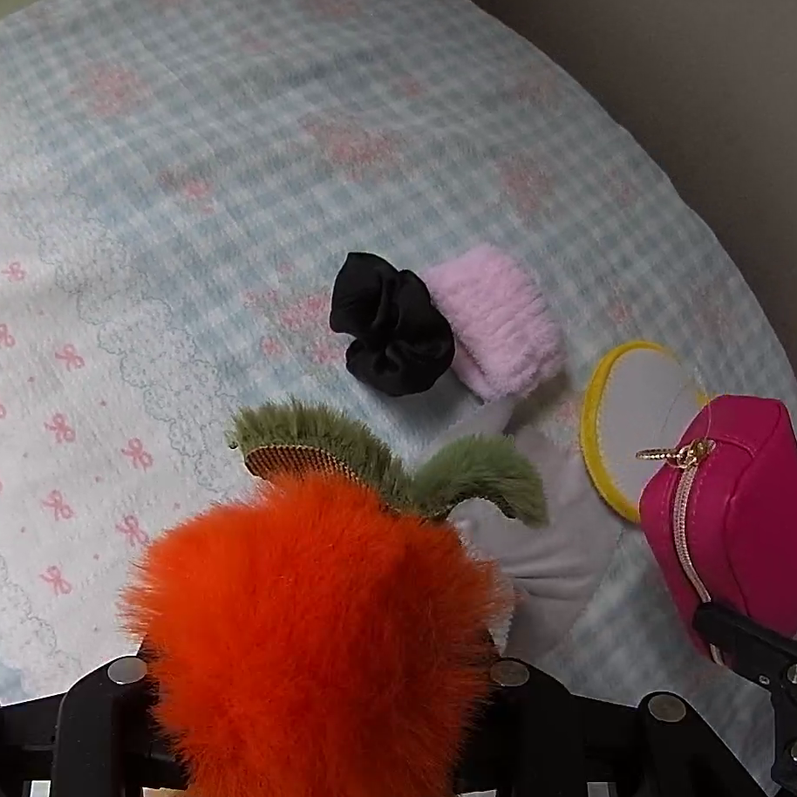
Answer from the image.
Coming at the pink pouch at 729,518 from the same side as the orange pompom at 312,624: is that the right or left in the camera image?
left

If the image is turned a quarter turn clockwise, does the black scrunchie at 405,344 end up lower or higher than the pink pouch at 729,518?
higher

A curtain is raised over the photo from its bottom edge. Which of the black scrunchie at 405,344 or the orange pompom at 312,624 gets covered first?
the orange pompom

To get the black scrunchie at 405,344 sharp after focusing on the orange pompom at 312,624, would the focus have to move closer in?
no

